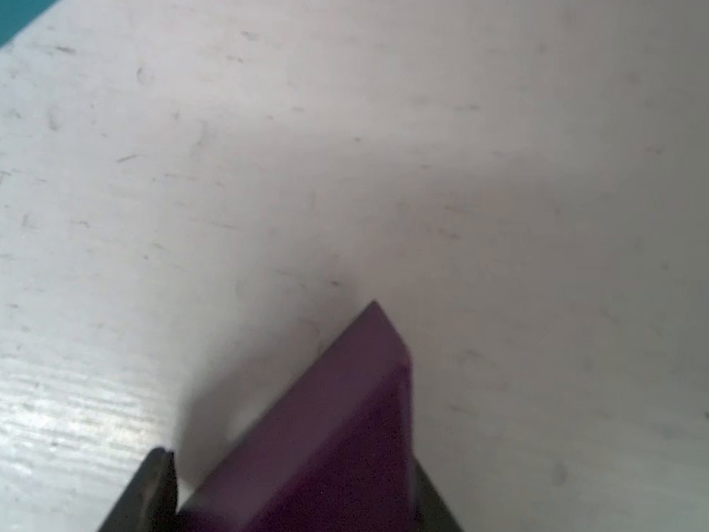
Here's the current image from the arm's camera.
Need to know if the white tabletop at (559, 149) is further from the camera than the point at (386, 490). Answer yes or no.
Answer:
Yes
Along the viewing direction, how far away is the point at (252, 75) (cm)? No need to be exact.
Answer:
9 centimeters
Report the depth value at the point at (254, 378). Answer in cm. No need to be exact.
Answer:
10 centimeters
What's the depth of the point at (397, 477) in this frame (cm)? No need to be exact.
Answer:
8 centimeters
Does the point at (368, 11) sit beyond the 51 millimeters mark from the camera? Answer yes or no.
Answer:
Yes
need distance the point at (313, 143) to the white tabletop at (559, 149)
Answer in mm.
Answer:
50 millimeters
